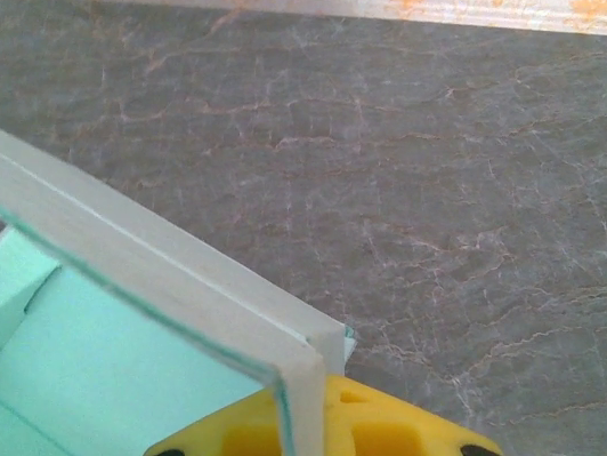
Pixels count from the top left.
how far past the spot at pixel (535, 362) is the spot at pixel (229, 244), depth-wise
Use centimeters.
4.8 cm

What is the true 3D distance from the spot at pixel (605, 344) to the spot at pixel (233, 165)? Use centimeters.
23.3 cm

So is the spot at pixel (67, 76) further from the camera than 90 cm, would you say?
nope

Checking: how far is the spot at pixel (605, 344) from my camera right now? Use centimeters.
21.5 cm

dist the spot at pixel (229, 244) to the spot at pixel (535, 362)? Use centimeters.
17.2 cm

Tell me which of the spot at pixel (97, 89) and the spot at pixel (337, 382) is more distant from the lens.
the spot at pixel (97, 89)

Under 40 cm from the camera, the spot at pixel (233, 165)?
yep

